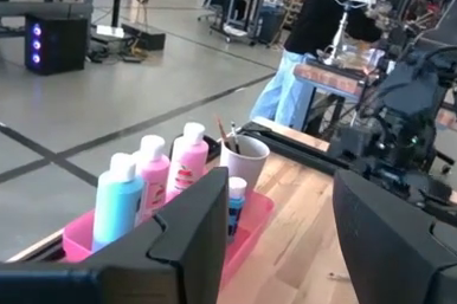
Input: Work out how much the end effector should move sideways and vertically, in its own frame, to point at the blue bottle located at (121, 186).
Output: 15.0 cm to the left, 14.9 cm down
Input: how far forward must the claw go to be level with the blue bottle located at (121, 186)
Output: 27.4 cm
